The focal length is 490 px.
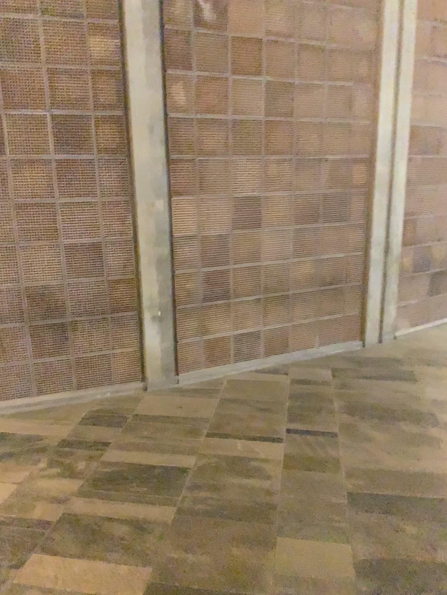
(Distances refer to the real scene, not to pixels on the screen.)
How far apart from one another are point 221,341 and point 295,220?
106 cm

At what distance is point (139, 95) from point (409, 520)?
8.89 feet

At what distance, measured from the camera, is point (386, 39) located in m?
3.71

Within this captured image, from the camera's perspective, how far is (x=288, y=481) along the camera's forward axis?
240 centimetres

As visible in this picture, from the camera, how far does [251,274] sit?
3.65 meters

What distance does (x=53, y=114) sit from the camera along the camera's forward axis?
2914 mm

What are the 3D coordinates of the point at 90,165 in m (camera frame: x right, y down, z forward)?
(-0.81, -0.78, 3.04)

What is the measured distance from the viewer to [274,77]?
11.1 ft

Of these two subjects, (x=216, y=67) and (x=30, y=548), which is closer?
(x=30, y=548)

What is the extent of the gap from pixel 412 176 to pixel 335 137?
92 centimetres

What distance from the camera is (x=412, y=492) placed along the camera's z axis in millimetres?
2293

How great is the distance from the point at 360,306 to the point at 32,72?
295 centimetres

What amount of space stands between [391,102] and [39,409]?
341 cm

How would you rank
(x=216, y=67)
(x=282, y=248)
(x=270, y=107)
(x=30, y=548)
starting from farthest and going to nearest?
(x=282, y=248), (x=270, y=107), (x=216, y=67), (x=30, y=548)

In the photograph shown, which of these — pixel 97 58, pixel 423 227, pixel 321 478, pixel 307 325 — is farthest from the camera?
pixel 423 227

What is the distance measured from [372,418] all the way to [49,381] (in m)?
2.07

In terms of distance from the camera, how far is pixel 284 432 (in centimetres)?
285

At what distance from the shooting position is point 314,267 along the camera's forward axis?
387 centimetres

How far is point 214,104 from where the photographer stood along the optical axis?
3262 millimetres

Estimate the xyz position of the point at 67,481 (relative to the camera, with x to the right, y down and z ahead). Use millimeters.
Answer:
(-759, 933, 2422)

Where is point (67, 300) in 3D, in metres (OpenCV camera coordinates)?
(-0.99, 0.06, 3.17)

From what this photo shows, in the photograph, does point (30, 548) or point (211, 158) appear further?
point (211, 158)

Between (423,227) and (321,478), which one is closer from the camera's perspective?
(321,478)
